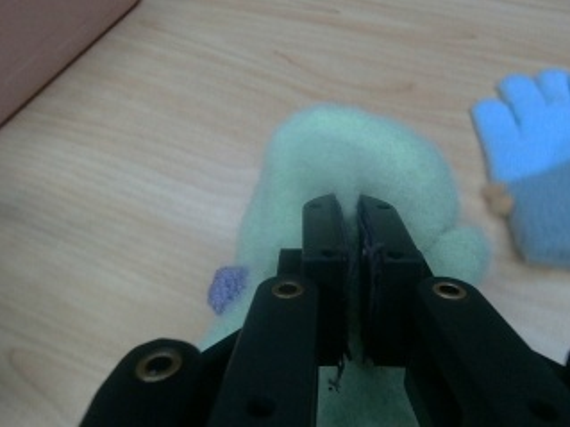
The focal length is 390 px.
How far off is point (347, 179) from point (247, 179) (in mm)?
96

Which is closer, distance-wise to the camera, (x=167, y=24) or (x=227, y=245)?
(x=227, y=245)

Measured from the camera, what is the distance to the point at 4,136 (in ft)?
0.825

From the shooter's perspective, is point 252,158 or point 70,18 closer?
point 252,158

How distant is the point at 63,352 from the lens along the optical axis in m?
0.176

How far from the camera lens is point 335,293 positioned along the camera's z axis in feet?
0.243

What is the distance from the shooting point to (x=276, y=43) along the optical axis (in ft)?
0.893

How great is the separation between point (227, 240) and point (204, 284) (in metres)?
0.025

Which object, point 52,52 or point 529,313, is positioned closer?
point 529,313

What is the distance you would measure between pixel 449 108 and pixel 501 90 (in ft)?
0.109

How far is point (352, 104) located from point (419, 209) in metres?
0.131

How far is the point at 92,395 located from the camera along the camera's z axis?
0.165m

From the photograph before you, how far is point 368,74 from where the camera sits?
246 mm

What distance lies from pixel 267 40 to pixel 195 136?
0.096 metres

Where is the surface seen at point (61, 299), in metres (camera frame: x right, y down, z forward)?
(-0.105, 0.041, 0.189)

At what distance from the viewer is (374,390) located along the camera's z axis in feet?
0.304

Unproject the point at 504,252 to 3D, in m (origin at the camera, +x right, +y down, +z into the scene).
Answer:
(0.102, 0.018, 0.174)

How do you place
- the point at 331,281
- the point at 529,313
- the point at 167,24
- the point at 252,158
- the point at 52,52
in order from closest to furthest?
the point at 331,281 < the point at 529,313 < the point at 252,158 < the point at 52,52 < the point at 167,24

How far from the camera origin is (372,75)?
245 mm

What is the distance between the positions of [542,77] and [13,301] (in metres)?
0.308

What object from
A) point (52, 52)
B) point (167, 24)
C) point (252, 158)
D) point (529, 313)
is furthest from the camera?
point (167, 24)

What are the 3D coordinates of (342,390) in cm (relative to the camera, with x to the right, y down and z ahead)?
(1.4, 4.3, 9.4)

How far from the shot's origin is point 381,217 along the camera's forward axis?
8.7 cm
